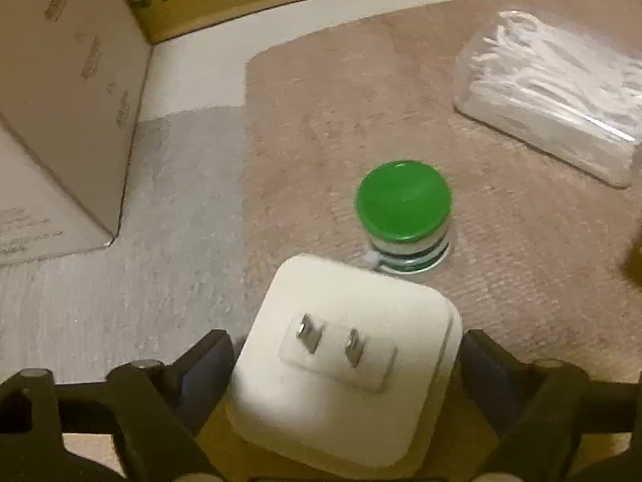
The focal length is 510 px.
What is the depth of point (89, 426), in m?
0.084
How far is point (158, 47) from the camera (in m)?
0.272
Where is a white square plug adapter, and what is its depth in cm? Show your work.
Position in the image: (341, 376)
Endpoints: (248, 338), (442, 400)
Size in pixels = √((442 − 248)² + (400 − 338)²) = 204 px
Actual size ≈ 5.7 cm
Depth = focal length × actual size / size in pixels = 510 × 5.7 / 204 = 14.2 cm
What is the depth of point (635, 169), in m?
0.181
